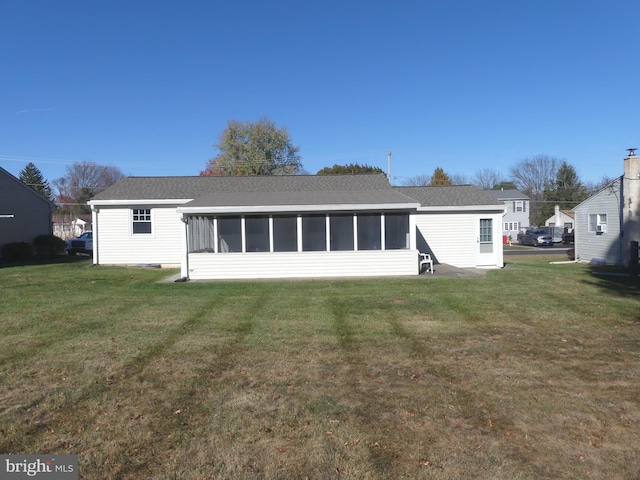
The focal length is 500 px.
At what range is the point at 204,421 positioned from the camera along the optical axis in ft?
15.7

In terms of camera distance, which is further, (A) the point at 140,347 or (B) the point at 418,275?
(B) the point at 418,275

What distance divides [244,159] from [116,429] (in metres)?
46.0

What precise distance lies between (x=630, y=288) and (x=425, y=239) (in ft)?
24.9

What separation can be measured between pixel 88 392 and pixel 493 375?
477cm

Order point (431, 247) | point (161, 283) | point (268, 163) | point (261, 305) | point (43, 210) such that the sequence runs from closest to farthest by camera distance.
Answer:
1. point (261, 305)
2. point (161, 283)
3. point (431, 247)
4. point (43, 210)
5. point (268, 163)

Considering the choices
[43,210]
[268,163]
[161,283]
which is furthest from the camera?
[268,163]

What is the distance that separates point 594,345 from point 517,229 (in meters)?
51.2

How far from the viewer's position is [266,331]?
340 inches

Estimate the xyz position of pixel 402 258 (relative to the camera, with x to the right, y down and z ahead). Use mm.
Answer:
(2710, 608, 16406)

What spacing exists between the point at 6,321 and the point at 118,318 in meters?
1.96

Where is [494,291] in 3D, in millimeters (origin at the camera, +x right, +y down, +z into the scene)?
(4504, 1329, 12891)

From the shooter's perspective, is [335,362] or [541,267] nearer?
[335,362]

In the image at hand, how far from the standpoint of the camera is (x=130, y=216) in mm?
20578

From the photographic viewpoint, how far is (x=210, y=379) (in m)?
6.09

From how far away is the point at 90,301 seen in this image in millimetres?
11641

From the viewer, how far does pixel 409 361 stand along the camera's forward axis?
6.84 m

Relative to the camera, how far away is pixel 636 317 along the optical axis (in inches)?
384

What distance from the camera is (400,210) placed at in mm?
16375

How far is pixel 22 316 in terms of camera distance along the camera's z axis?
978 cm

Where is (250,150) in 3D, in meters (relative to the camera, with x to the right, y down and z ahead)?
(-6.86, -8.83, 49.28)

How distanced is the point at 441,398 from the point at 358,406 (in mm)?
934
